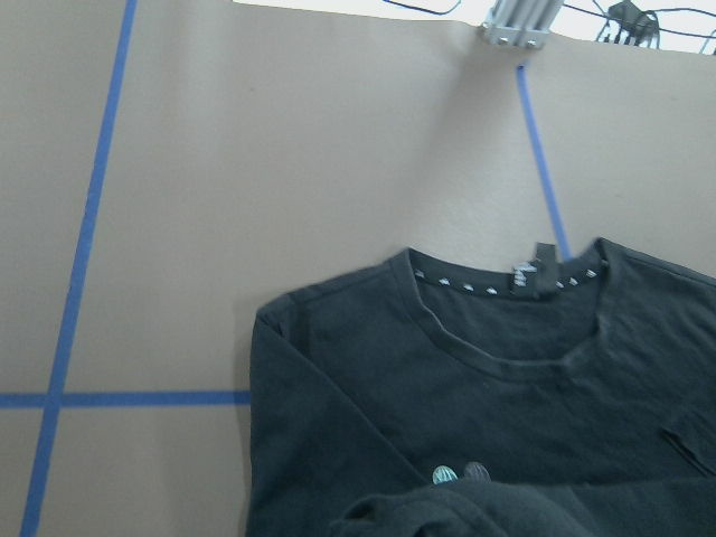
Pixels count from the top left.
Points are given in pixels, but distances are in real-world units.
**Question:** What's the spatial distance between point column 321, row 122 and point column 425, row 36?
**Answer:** They're about 17.0 cm apart.

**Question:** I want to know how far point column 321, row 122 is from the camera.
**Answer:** Roughly 48.6 cm from the viewpoint.

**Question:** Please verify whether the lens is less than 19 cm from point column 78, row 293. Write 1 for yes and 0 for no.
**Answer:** 0

